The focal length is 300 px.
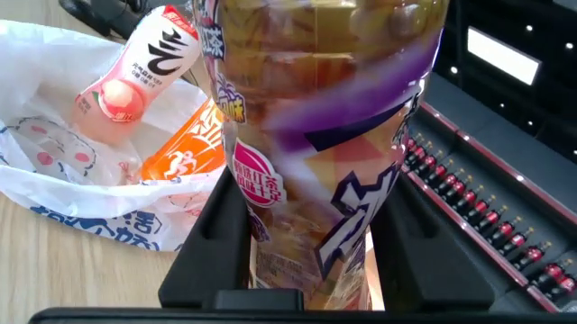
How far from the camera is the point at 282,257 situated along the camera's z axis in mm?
92

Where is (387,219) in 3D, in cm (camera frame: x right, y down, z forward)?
(3.0, 1.8, 8.9)

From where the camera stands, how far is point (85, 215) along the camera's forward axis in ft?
0.765

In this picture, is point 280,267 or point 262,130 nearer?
point 262,130

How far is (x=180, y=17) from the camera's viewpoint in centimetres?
31.8

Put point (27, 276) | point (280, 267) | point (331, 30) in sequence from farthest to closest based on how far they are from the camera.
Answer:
point (27, 276)
point (280, 267)
point (331, 30)

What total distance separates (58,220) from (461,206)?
6.377 feet

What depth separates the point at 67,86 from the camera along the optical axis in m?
0.348

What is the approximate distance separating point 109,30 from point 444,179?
1.862 meters

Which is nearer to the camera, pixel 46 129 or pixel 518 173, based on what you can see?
pixel 46 129

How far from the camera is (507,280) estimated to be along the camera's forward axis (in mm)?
1643

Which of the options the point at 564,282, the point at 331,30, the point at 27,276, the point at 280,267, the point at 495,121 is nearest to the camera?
the point at 331,30

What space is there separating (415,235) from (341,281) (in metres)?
0.032

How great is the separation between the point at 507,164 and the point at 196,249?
203.3cm

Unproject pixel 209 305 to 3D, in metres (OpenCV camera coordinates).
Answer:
(-0.016, 0.030, 0.061)

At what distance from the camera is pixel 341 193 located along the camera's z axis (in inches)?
2.91

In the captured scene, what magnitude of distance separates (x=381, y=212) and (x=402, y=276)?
0.024 metres

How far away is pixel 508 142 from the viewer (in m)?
1.776

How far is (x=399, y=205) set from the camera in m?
0.091

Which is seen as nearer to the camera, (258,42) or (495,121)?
(258,42)

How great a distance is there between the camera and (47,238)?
8.85 inches

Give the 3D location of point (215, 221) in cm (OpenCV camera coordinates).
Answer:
(-2.0, 1.8, 8.5)

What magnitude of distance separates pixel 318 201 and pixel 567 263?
2.006 metres
